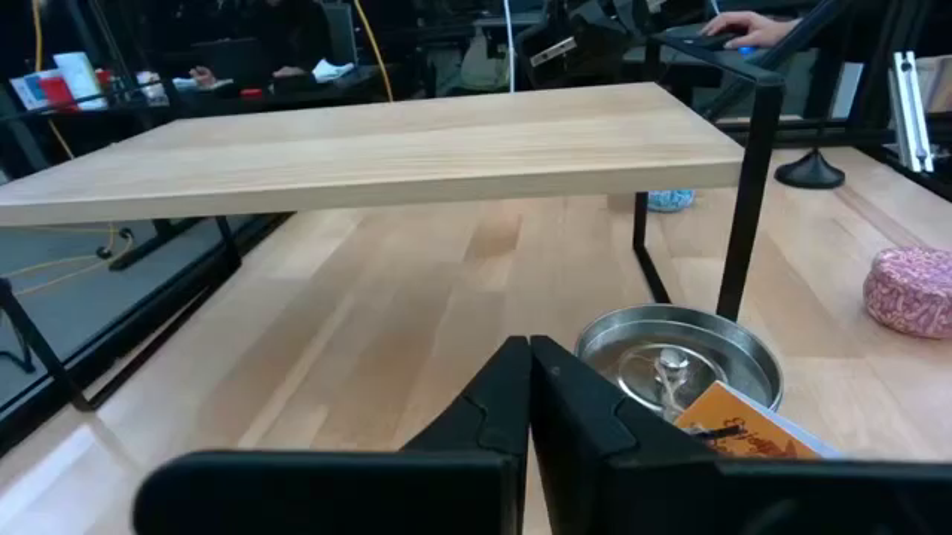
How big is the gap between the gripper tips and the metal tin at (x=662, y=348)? 11.9cm.
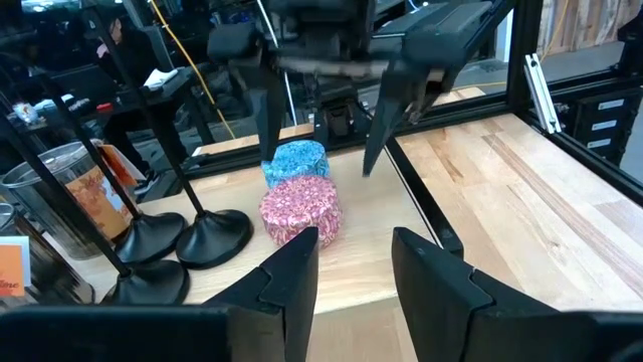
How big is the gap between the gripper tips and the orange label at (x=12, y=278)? 21.4cm.
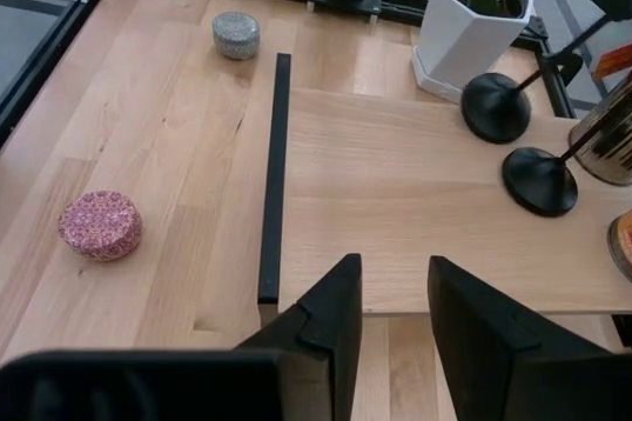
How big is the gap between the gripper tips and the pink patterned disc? 33.7cm.
